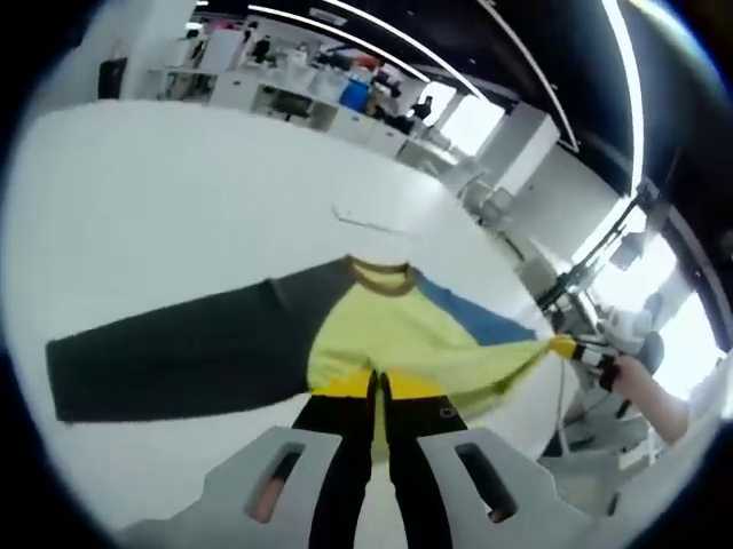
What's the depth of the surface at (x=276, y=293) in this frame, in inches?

11.0 inches.

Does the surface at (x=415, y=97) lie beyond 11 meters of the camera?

No.

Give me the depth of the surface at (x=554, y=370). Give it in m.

0.510 meters.

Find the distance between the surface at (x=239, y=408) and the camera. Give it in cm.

16.9 centimeters.

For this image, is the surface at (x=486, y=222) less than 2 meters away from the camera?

No.

